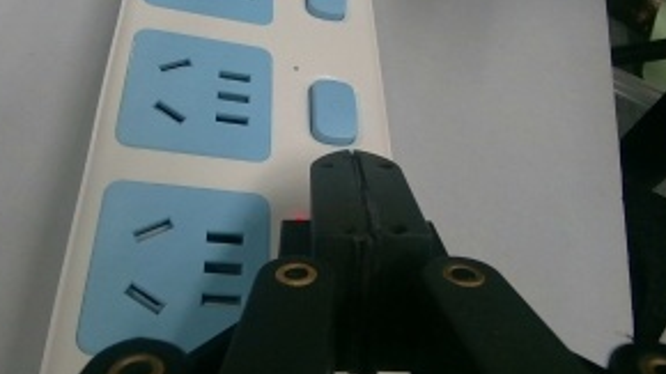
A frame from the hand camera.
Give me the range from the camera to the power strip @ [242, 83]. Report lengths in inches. 4.8 in.
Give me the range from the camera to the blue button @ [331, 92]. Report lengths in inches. 5.0 in.
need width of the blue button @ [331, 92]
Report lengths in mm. roughly 12 mm
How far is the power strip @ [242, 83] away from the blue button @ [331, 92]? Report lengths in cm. About 2.3 cm.
